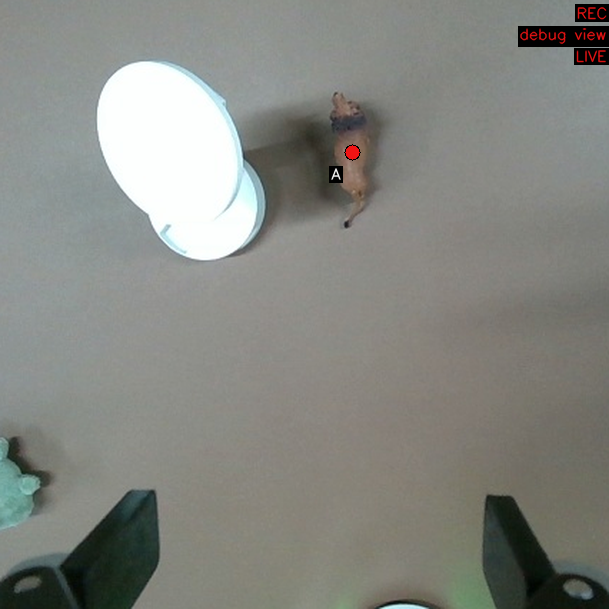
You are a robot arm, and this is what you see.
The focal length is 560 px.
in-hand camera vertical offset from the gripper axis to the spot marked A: up: 7.4 inches
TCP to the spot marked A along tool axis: 14.9 inches
